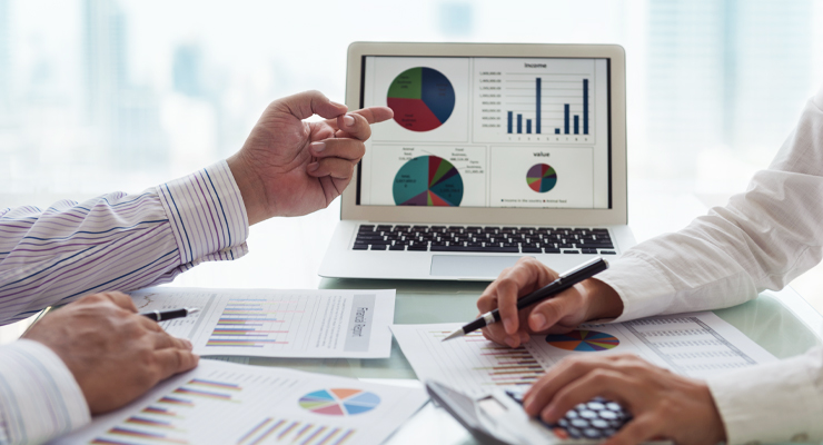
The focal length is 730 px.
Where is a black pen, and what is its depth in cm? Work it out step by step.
Position in the image: (538, 295)
Endpoints: (443, 340), (605, 261)
Apparent size = sqrt((605 - 443)^2 + (340 - 261)^2) = 180 px
Physical size: about 14.0 cm
Depth = focal length * physical size / apparent size = 730 * 14.0 / 180 = 56.8 cm
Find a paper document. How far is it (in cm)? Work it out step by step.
Position in the image: (542, 353)
Endpoints: (408, 356), (769, 353)
Apparent size = sqrt((769 - 408)^2 + (356 - 353)^2) = 361 px
Physical size: about 26.9 cm
Depth = focal length * physical size / apparent size = 730 * 26.9 / 361 = 54.4 cm
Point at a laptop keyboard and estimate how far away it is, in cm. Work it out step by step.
Position in the image: (484, 239)
Endpoints: (357, 237), (611, 241)
Apparent size = sqrt((611 - 357)^2 + (241 - 237)^2) = 254 px
Physical size: about 28.8 cm
Depth = focal length * physical size / apparent size = 730 * 28.8 / 254 = 82.8 cm
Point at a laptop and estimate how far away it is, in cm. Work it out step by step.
Position in the image: (484, 160)
Endpoints: (341, 200), (624, 120)
Apparent size = sqrt((624 - 341)^2 + (200 - 120)^2) = 294 px
Physical size: about 36.7 cm
Depth = focal length * physical size / apparent size = 730 * 36.7 / 294 = 91.1 cm
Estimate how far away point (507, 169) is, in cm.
90.8
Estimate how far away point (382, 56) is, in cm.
93.5
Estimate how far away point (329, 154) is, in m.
0.760
